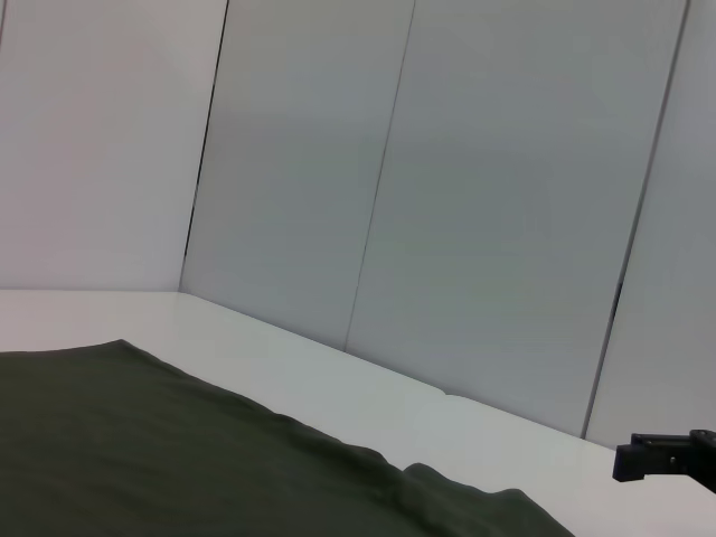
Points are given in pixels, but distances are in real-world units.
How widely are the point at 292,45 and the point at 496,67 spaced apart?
14.01 inches

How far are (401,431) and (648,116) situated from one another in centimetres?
46.3

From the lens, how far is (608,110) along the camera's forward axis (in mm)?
827

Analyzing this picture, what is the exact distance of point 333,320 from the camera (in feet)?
3.447

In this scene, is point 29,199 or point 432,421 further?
point 29,199

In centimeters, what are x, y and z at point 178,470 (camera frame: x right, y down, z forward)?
(-13.2, 15.1, 52.4)

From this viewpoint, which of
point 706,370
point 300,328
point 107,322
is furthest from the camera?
point 300,328

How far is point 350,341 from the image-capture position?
1033 millimetres

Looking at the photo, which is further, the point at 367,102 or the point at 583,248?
the point at 367,102

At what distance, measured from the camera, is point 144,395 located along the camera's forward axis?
664 millimetres

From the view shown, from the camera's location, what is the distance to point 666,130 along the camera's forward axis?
79.1 centimetres

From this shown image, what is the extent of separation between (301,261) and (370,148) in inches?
8.32

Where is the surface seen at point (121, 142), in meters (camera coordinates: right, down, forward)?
(-0.358, -0.205, 1.073)

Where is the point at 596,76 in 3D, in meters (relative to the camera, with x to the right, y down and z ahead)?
(0.299, -0.240, 0.836)

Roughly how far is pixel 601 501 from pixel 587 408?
199mm

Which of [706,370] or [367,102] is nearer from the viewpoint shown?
[706,370]

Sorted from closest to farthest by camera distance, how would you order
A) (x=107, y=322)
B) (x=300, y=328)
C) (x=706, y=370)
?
1. (x=706, y=370)
2. (x=107, y=322)
3. (x=300, y=328)

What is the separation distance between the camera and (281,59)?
111.2 cm

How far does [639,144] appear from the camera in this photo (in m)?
0.807

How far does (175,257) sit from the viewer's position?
120.4 cm

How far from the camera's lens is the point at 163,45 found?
3.605 ft

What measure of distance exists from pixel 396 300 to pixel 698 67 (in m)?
0.474

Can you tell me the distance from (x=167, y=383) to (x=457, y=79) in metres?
0.558
